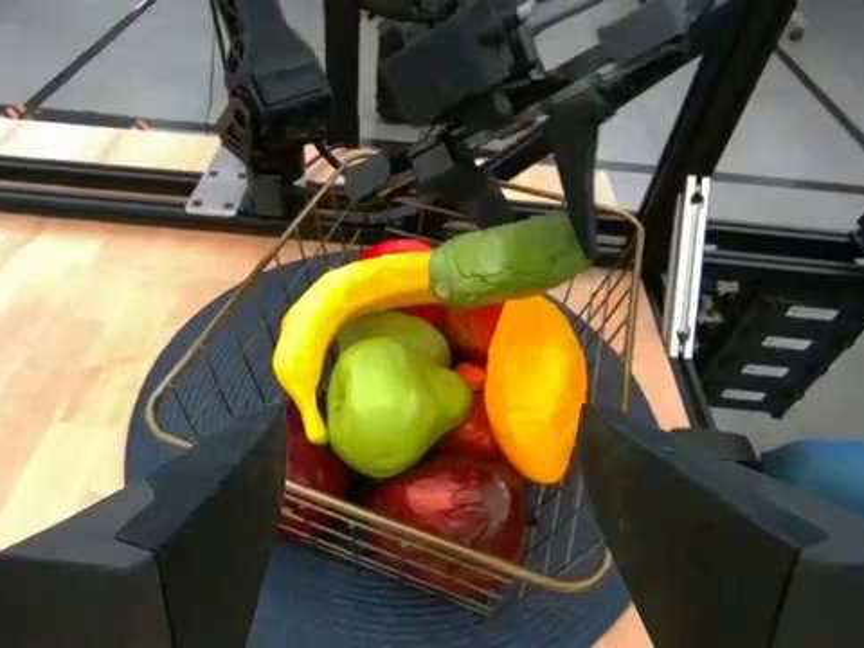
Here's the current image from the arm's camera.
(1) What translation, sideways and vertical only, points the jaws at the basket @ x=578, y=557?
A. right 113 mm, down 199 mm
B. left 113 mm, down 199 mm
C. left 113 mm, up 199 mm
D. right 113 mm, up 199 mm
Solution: A.
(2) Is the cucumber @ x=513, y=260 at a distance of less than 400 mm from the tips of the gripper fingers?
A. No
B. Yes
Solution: B.
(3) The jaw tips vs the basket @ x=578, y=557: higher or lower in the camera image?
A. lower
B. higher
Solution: B.
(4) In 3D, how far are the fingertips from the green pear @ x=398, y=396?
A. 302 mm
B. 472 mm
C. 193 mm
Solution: C.
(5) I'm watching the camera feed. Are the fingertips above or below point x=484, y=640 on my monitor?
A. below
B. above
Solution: B.
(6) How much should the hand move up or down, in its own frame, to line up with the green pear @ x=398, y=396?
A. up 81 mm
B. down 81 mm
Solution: B.
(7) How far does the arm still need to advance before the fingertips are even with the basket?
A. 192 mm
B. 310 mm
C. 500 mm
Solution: A.
